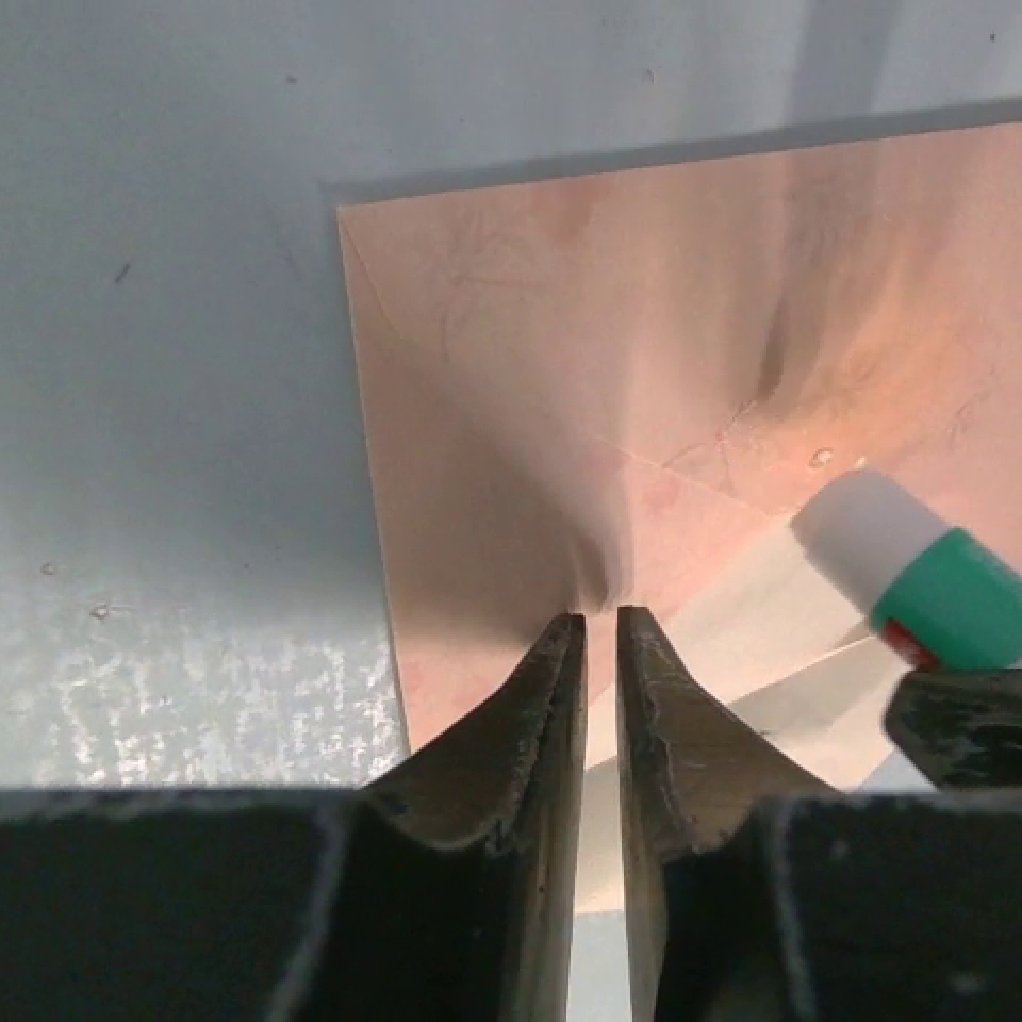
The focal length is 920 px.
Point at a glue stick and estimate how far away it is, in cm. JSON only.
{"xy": [957, 612], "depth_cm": 11.9}
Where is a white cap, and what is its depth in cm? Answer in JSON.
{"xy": [863, 526], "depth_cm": 12.9}
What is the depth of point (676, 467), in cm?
14.4
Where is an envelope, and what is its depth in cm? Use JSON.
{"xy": [661, 339], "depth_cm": 12.9}
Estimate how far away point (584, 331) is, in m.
0.121
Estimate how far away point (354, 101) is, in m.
0.092
